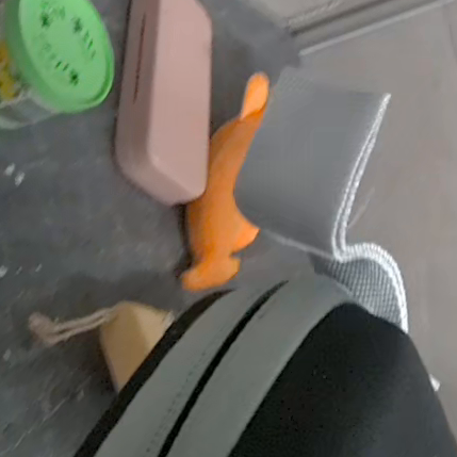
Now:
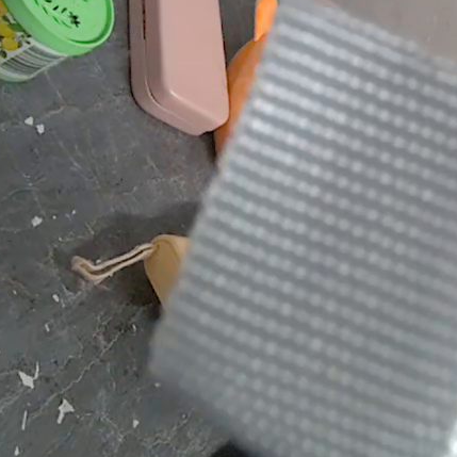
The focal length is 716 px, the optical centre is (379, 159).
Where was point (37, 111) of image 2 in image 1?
[19, 160]
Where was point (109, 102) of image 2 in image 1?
[89, 161]
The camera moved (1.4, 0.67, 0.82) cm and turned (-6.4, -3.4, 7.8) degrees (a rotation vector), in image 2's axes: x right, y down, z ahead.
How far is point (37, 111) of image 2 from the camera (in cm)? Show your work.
Same point in image 1: (19, 160)
Lens distortion: small
With the camera's turn undone = (19, 160) rotated by (6.4, 3.4, -7.8) degrees = (68, 126)
Parallax in x = 68 − 37 = 31 px
Pixels from centre = 68 − 379 = -311 px
Depth = (focal length × move right − pixels from centre × move ahead) / parallax = (716 × 1.4 − (-311) × 0.82) / 31 = (1002.4 − (-255.02)) / 31 = 1257.42 / 31 = 40.6 cm
